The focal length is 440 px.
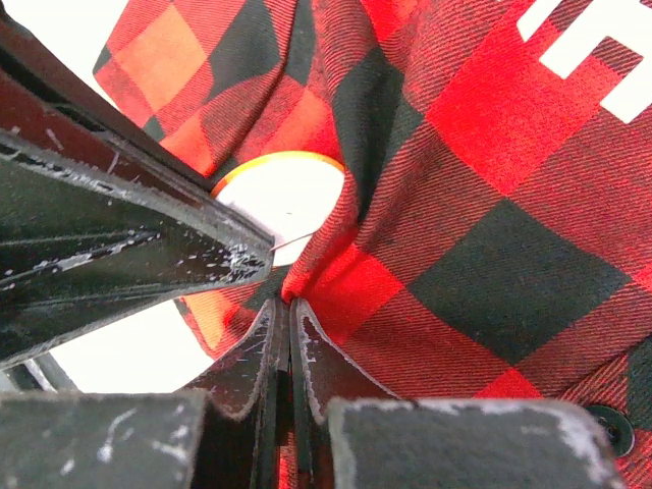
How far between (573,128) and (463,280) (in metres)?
0.049

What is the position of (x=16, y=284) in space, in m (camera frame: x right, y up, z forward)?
(-0.064, -0.008, 0.087)

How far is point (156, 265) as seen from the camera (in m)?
0.107

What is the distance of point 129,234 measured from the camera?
96 mm

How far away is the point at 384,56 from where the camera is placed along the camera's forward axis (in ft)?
0.439

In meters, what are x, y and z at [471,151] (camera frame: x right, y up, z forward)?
(0.042, 0.027, 0.129)

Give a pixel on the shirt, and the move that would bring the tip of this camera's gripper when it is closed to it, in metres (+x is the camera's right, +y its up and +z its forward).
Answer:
(531, 255), offset (0.069, 0.019, -0.025)

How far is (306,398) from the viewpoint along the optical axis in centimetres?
7.4

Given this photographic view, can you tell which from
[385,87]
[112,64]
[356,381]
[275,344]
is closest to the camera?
[356,381]

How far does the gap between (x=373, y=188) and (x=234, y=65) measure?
0.253 feet

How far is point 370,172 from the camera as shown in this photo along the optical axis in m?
0.135

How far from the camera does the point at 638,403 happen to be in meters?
0.109

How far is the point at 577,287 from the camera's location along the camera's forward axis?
0.389 ft

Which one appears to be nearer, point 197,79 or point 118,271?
point 118,271

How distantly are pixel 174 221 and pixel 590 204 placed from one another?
0.104 metres

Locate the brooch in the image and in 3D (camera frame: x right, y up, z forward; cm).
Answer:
[291,188], at (-0.9, 1.5, 11.7)

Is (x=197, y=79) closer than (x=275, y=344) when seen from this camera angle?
No

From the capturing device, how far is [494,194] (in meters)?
0.128

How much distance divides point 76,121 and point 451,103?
94 mm
